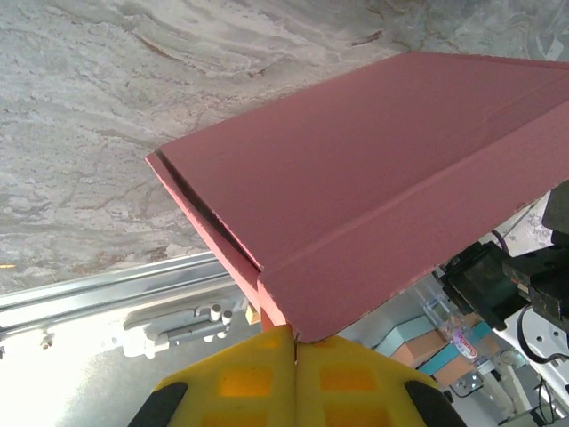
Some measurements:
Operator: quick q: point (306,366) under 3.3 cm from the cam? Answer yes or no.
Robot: No
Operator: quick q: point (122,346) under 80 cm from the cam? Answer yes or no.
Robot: Yes
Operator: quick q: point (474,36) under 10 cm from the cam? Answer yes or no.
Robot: No
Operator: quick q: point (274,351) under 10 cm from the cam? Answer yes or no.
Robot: Yes
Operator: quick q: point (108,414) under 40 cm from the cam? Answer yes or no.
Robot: No
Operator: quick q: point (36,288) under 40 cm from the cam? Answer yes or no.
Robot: Yes
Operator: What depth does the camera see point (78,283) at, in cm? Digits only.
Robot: 28.0
